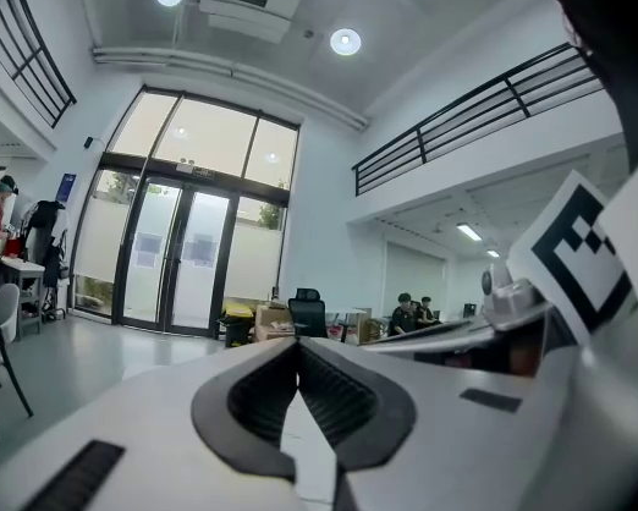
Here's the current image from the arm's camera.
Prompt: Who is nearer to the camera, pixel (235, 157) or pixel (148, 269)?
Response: pixel (148, 269)

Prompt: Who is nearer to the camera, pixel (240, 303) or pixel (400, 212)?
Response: pixel (240, 303)

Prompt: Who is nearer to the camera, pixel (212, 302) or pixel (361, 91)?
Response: pixel (212, 302)

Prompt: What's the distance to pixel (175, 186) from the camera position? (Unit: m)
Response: 2.35

